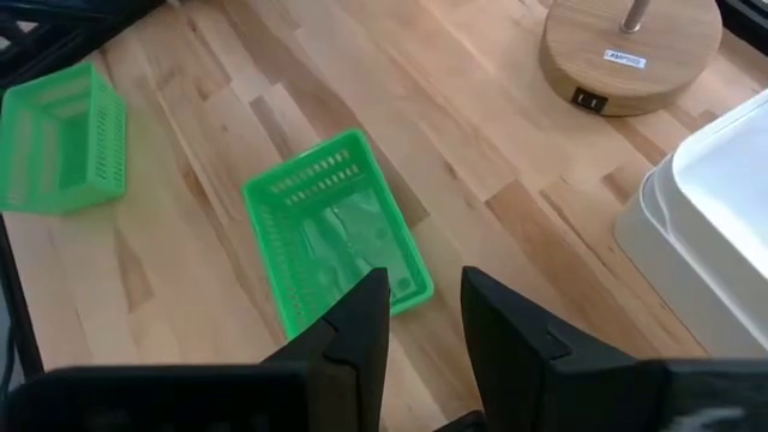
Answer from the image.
Which way must you shift to be aligned with the white basket at x=720, y=205: left or right? Answer in a sentence.
It's right for the white basket at x=720, y=205.
Robot self-check: advance 82 millimeters in gripper direction; still short of the white basket at x=720, y=205? True or false?
true
